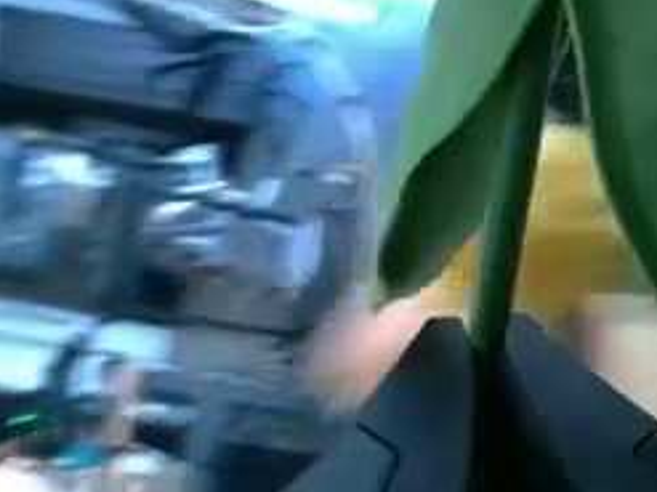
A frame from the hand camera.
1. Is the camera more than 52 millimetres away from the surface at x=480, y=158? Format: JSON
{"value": true}
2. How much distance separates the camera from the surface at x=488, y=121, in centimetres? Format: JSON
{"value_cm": 10.0}
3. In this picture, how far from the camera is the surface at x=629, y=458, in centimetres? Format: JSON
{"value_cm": 6.8}
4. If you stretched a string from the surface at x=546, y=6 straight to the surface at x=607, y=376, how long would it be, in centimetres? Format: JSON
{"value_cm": 51.6}
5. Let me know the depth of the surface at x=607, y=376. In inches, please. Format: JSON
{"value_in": 22.3}
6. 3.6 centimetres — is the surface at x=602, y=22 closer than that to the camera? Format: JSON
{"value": false}
